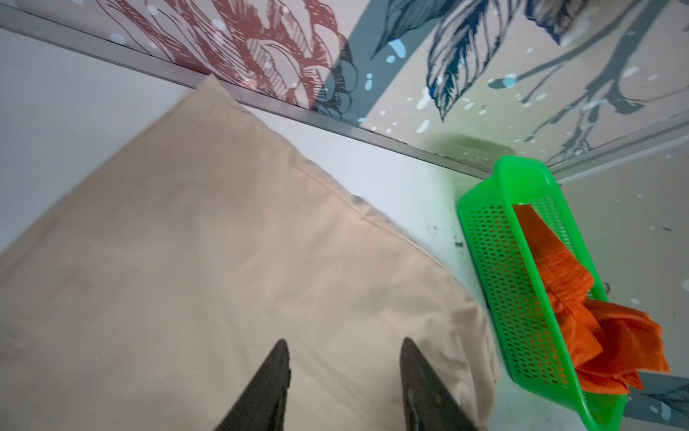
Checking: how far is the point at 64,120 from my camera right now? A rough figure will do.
0.18m
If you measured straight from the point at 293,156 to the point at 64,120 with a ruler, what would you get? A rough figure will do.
0.18m
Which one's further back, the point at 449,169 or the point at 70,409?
The point at 449,169
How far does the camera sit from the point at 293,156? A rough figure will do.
0.29m
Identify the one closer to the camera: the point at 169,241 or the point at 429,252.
The point at 169,241
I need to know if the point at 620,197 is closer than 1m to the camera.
Yes
